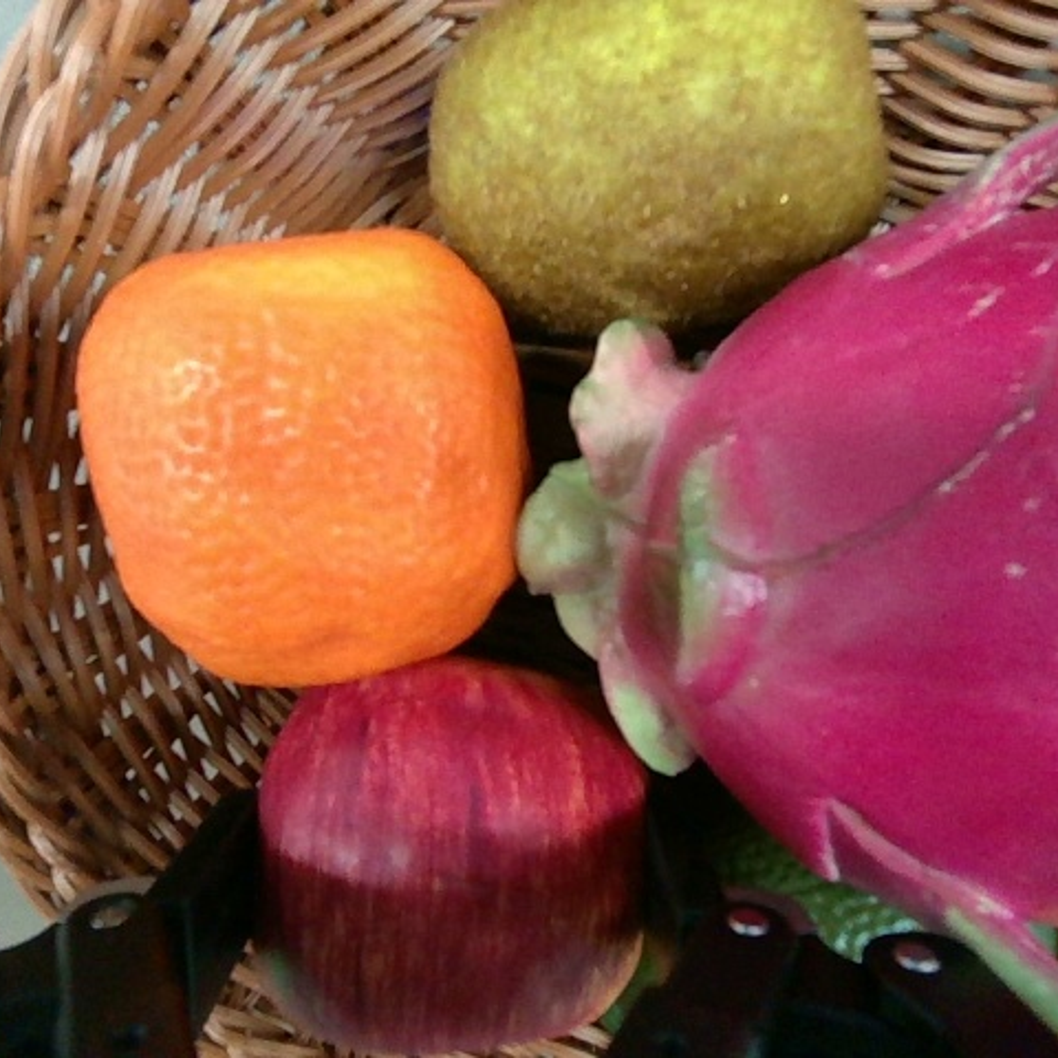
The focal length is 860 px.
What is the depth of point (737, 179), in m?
0.114
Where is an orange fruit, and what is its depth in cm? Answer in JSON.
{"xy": [305, 450], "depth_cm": 11.1}
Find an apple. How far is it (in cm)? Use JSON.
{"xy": [450, 849], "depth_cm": 12.1}
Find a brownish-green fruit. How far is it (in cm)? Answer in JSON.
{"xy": [660, 142], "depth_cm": 11.2}
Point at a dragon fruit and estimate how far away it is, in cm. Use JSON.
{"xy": [942, 574], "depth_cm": 8.8}
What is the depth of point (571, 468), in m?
0.126
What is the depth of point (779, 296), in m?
0.118
